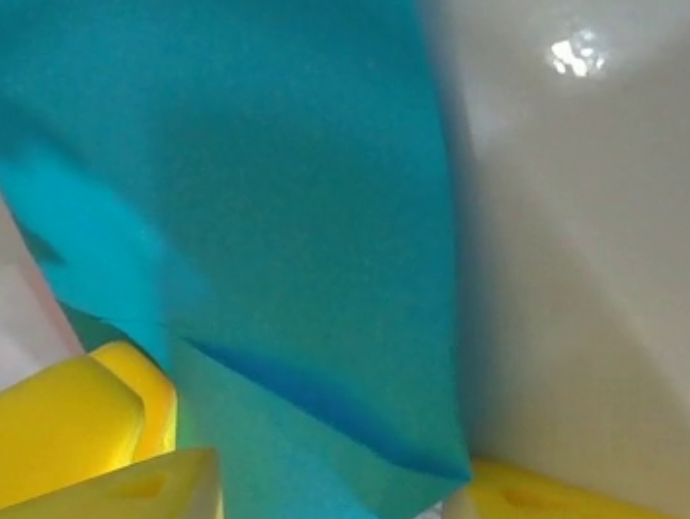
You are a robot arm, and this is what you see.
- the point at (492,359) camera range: 8 cm
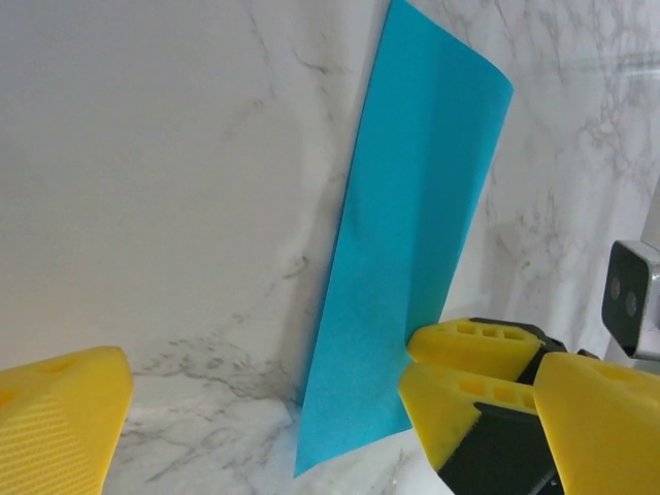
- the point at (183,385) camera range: 13 cm
